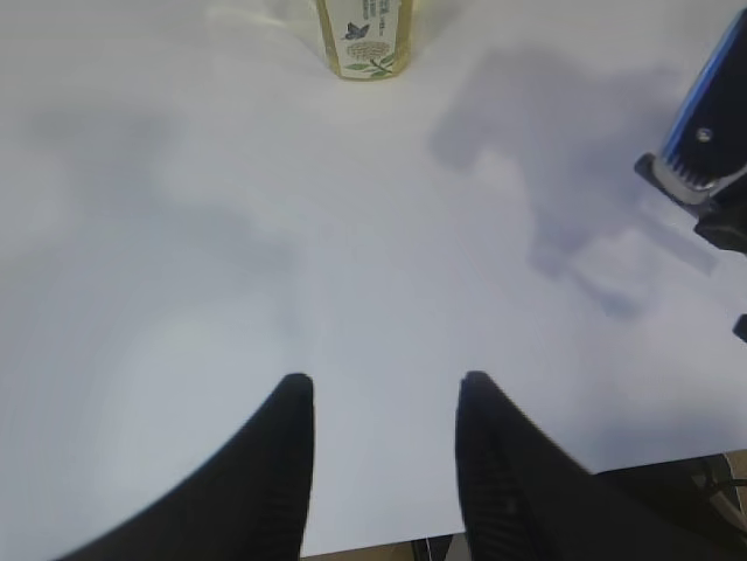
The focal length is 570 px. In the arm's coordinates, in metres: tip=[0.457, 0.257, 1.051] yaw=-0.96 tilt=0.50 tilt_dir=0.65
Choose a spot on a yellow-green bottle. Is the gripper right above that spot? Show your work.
Yellow-green bottle: at (367, 32)
Where the gripper would land: (386, 361)
Offset right in the picture ~ -0.014 m
Offset up in the picture ~ 0.205 m
Picture right, in the arm's axes = (cos(yaw), sin(yaw)) = (cos(-0.96), sin(-0.96)) = (0.574, -0.819)
Picture up, in the arm's axes = (-sin(yaw), cos(yaw)) = (0.819, 0.574)
Move = offset right * picture right + offset up * picture up = -0.014 * (0.574, -0.819) + 0.205 * (0.819, 0.574) = (0.160, 0.129) m
Goal = tip + move = (0.457, 0.257) + (0.160, 0.129) = (0.617, 0.386) m
Distance to move = sqrt(0.160**2 + 0.129**2) = 0.206 m
Lined up (within 0.02 m)? 0.206 >= 0.02, so no
